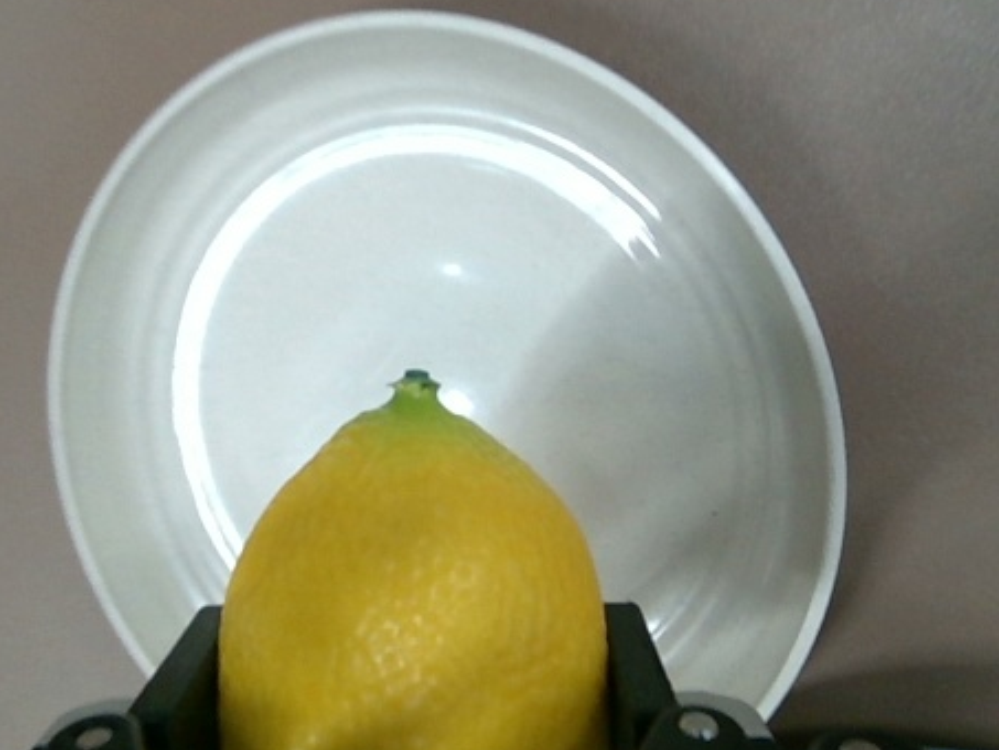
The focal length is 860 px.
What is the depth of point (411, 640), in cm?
11.3
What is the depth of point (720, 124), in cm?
18.9
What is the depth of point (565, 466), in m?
0.202
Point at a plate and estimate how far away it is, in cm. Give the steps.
Pixel: (380, 193)
Edge pixels: (54, 325), (833, 377)
Size in pixels = sqrt((833 - 54)^2 + (377 - 325)^2) = 781 px
True size: about 18.8 cm
Distance = focal length * true size / size in pixels = 860 * 18.8 / 781 = 20.7 cm
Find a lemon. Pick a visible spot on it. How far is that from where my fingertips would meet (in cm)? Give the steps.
Where the fingertips would meet: at (421, 634), depth: about 16.4 cm
Lemon: at (411, 656), depth: about 11.2 cm
Ahead = object depth - fingertip depth = 11.2 - 16.4 = -5.2 cm
Right of the fingertips: about 0.2 cm
Down from the fingertips: about -1.6 cm
Total distance = sqrt(ahead^2 + right^2 + down^2) = sqrt((-5.2)^2 + 0.2^2 + (-1.6)^2) = 5.4 cm
